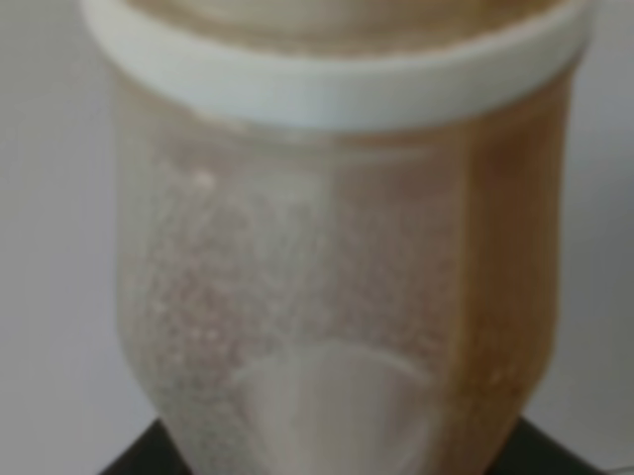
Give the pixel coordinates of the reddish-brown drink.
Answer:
(495, 248)

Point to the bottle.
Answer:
(337, 257)

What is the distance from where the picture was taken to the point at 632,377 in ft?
0.635
